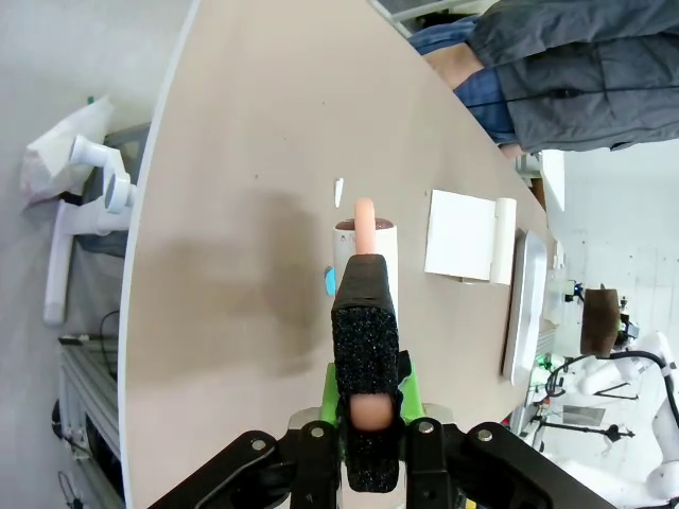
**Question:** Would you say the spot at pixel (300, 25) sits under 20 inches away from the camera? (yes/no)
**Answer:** Yes

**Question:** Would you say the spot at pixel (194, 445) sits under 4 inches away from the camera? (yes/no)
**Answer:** No

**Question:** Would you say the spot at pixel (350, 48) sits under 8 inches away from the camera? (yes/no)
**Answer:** No

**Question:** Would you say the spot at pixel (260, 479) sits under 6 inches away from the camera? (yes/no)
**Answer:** Yes

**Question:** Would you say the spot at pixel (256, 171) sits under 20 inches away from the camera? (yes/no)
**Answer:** Yes

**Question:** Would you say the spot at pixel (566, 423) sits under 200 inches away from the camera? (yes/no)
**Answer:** Yes

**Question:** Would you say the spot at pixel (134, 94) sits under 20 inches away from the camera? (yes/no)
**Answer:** No

